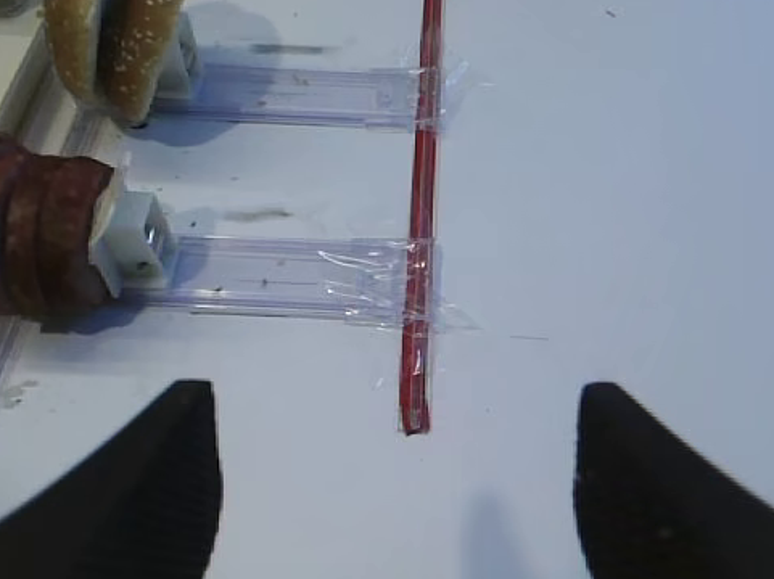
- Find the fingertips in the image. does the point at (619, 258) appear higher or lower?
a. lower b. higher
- b
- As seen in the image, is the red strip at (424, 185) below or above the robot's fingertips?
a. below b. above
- b
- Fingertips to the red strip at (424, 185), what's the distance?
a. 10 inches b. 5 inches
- a
